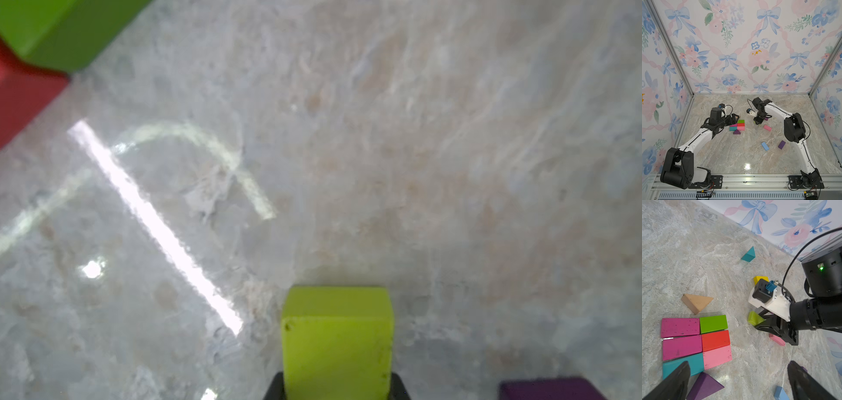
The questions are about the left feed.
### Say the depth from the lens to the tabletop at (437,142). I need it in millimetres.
78 millimetres

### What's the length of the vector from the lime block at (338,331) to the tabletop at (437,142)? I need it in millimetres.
54 millimetres

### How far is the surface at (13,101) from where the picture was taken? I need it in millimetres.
72 millimetres

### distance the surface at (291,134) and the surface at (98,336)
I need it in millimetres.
89 millimetres

